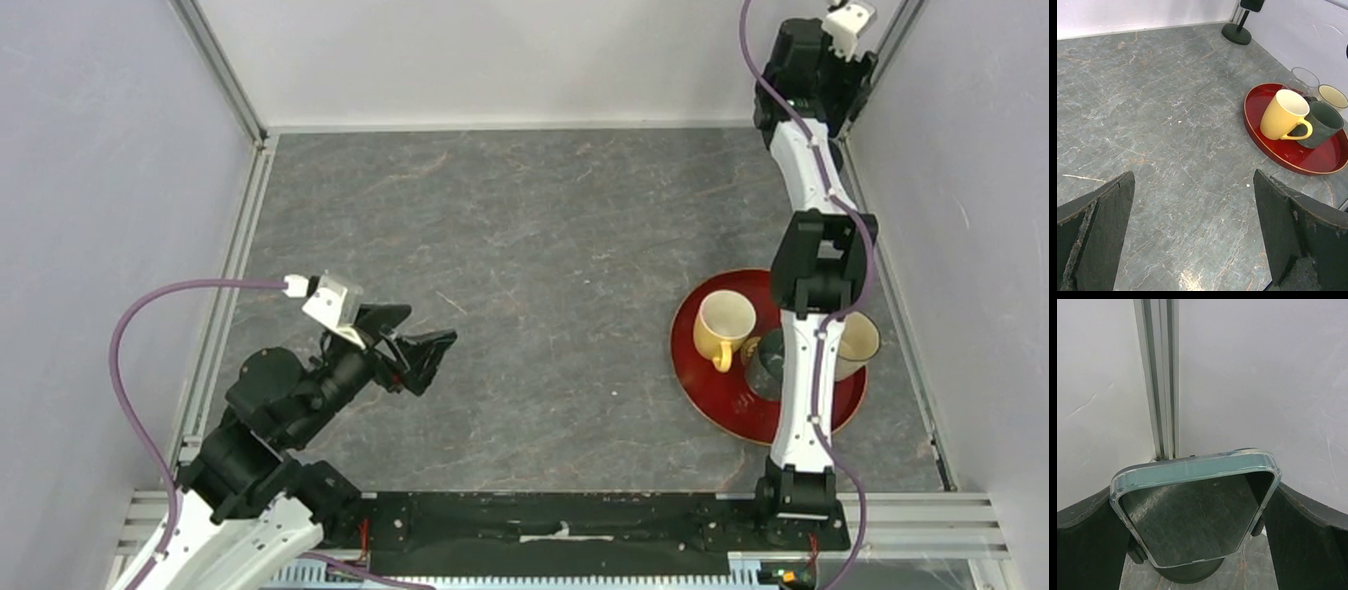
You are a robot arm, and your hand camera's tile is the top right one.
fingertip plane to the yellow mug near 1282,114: 11.6 in
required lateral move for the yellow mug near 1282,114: right
